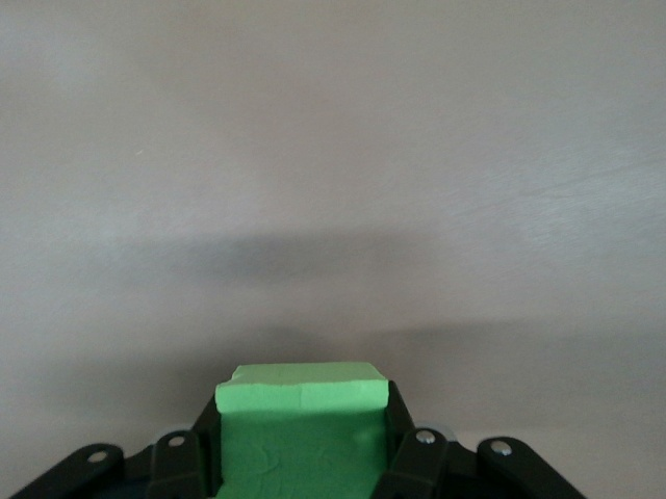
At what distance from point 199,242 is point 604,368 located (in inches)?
10.45

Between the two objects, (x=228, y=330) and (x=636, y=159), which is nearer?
(x=636, y=159)

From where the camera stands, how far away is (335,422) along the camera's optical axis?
0.425 ft

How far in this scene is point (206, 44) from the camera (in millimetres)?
269

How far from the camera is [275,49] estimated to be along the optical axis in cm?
26.0

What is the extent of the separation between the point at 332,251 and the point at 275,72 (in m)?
0.122

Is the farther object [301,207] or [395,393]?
[301,207]

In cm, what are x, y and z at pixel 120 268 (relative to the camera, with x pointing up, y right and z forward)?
(-1.3, -15.6, 29.0)

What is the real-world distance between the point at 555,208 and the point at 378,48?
14.4 cm

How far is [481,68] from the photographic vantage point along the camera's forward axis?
238 mm

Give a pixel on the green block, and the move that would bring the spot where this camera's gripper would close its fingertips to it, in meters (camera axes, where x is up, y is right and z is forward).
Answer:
[303,438], offset (0.000, 0.001, -0.035)

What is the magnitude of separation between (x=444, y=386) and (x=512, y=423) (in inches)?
1.80

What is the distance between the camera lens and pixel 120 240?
28.9 cm

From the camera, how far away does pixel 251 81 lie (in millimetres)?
264

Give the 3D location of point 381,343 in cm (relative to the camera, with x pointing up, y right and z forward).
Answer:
(-5.9, 2.9, 25.7)

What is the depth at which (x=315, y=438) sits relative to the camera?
0.129m

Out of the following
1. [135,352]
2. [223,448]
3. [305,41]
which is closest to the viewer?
[223,448]

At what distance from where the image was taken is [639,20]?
8.70 inches
